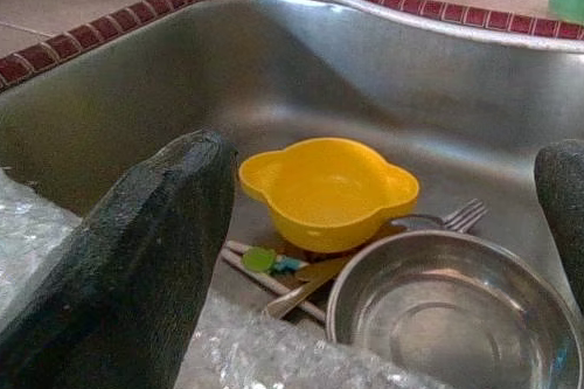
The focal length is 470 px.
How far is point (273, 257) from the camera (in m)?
0.38
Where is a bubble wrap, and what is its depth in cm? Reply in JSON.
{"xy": [27, 224], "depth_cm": 14.9}
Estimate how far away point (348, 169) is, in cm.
41.9
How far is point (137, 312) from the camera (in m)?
0.06
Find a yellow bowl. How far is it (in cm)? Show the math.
Pixel: (328, 189)
Endpoints: (271, 211), (405, 171)
Span in pixels = sqrt((405 - 271)**2 + (211 - 171)**2) = 140 px
Real span ~ 11.5 cm
Depth = focal length * real span / span in pixels = 470 * 11.5 / 140 = 38.6 cm
